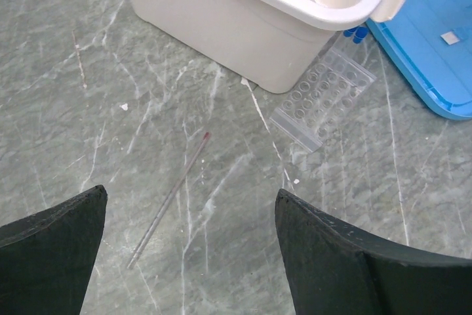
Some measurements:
[request] From the camera's perspective, should a hand pushing the thin stirring rod at [140, 247] sideways toward the gripper start on its right or left side?
[reply] left
[request] Would a person facing the camera need to reach to their left to get the thin stirring rod at [140, 247]?
[reply] no
